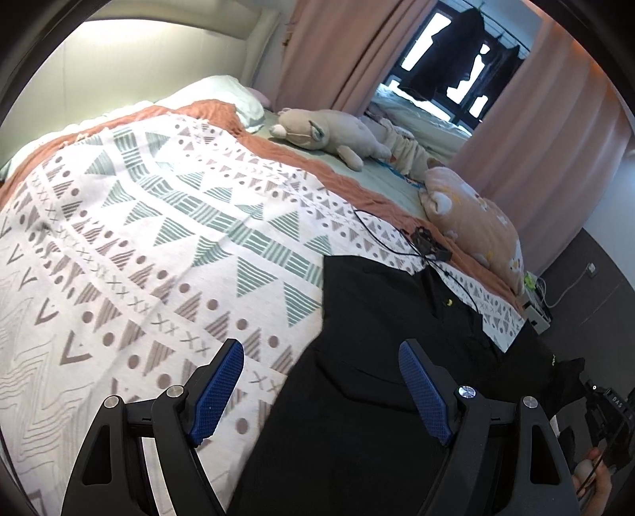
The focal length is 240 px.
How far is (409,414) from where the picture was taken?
0.288 metres

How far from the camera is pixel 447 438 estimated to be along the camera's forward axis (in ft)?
0.180

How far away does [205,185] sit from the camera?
0.458 meters

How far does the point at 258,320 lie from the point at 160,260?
16.9cm

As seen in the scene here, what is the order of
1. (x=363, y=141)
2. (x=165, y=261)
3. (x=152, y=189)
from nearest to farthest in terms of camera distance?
(x=165, y=261)
(x=152, y=189)
(x=363, y=141)

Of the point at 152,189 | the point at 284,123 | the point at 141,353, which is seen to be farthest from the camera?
the point at 284,123

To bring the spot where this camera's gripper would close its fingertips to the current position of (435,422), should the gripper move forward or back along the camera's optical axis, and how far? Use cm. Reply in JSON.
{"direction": "back", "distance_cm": 6.4}

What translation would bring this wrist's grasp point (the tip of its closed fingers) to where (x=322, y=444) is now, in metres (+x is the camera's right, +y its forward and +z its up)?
(0.004, 0.087, -0.148)

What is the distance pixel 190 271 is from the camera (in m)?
0.310

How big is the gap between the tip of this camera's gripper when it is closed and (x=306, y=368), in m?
0.162

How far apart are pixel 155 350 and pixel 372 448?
274mm

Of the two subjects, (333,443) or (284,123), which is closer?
(333,443)

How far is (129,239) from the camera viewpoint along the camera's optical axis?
28.7 cm

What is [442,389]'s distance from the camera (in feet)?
0.242

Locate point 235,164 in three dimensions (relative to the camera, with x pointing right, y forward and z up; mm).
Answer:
(-218, 561, 290)

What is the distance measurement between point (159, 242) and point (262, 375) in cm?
25.4

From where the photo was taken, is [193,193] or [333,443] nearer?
[333,443]

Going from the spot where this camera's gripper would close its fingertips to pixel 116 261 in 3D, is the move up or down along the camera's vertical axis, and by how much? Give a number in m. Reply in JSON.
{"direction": "up", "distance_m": 0.054}

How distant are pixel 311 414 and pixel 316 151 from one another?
3.203 ft

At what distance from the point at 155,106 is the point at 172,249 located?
0.558 meters

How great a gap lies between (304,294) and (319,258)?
0.335ft

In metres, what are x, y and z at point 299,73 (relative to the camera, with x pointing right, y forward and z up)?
(-0.117, 1.056, 1.178)

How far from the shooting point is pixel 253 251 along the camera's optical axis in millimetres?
397

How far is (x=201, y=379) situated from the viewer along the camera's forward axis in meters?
0.080

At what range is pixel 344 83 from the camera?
41.49 inches

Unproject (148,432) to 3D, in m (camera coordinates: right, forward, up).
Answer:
(-0.060, 0.056, -0.055)

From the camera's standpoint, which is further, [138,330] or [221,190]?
[221,190]
